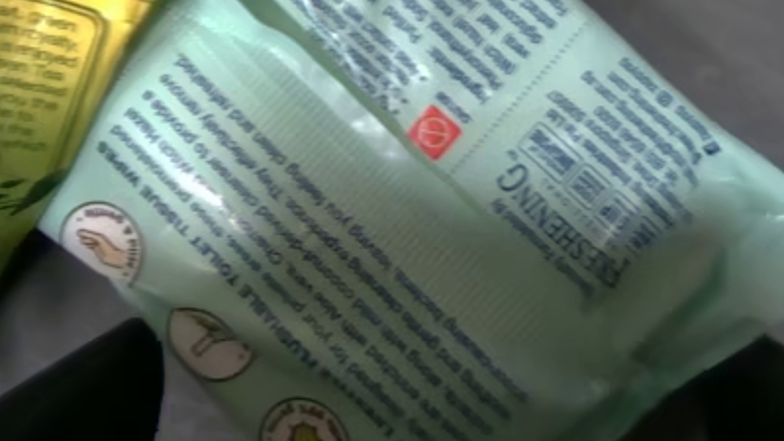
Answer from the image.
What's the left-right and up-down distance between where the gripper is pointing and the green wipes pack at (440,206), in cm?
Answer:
right 0.3 cm, up 2.8 cm
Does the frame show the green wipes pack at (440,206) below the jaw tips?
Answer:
no
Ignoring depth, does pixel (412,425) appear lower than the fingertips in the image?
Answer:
yes
